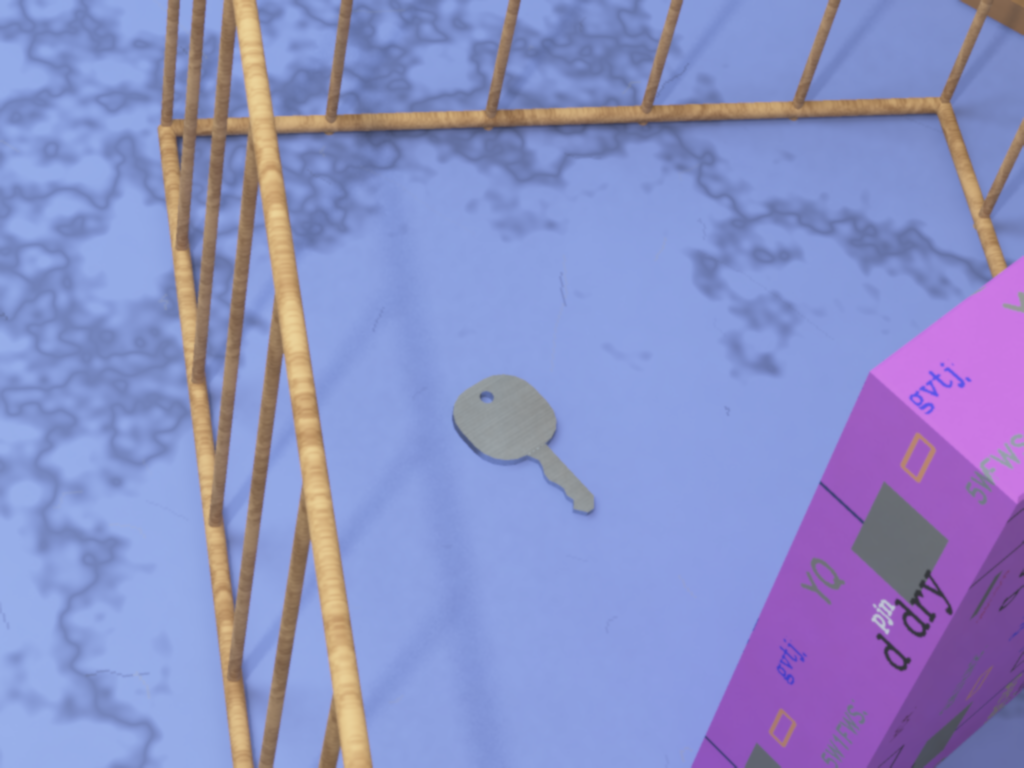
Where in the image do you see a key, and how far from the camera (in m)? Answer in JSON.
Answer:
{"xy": [516, 432], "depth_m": 0.705}

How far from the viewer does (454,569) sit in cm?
68.0

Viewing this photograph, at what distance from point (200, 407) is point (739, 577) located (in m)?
0.15

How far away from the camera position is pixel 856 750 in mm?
586

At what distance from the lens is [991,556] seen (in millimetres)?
515

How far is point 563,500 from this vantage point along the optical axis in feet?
2.29

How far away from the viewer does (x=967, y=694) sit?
2.033ft

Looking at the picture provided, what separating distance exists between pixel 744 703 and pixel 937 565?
10.0 centimetres

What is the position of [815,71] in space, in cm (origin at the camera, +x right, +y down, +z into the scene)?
(9.5, -9.8, 80.6)

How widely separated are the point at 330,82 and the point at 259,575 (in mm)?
156

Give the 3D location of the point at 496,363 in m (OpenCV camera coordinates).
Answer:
(-0.004, -0.006, 0.722)

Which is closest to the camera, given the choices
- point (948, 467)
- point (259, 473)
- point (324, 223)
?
point (948, 467)

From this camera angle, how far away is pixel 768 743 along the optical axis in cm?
61.4

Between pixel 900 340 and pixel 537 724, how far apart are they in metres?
0.17

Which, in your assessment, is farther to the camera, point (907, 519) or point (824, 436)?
point (824, 436)

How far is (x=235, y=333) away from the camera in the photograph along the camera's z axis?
601 mm

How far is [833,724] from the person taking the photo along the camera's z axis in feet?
1.93

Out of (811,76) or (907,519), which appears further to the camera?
(811,76)
